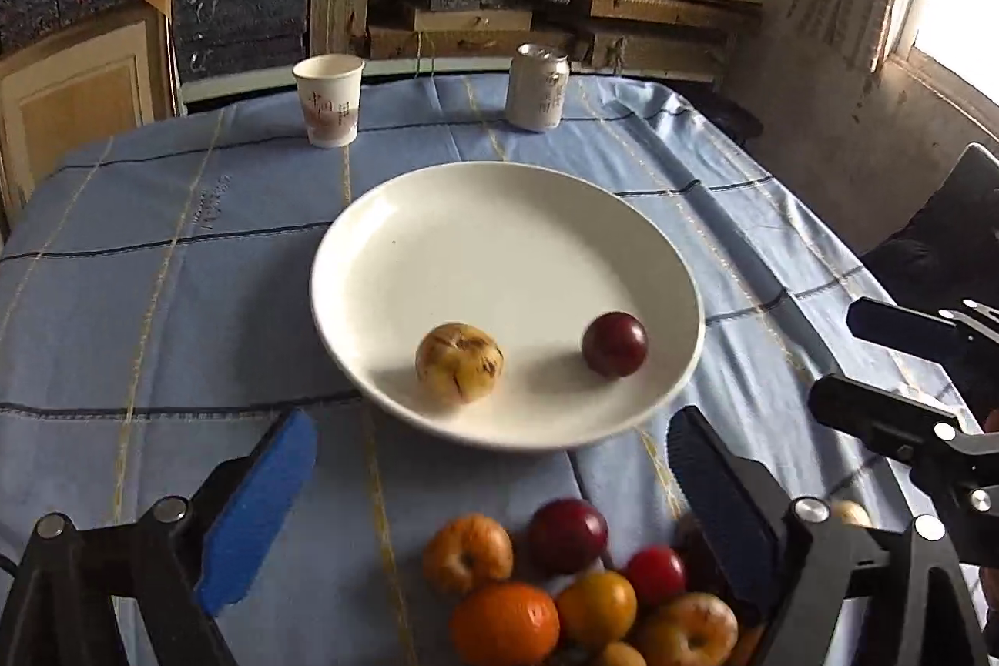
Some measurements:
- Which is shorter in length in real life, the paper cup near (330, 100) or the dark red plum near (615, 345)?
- the dark red plum
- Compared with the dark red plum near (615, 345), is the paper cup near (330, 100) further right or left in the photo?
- left
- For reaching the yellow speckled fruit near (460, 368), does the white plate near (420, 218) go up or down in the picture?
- down
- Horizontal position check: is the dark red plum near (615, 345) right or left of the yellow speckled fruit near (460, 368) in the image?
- right
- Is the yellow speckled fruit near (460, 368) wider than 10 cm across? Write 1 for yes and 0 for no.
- 0
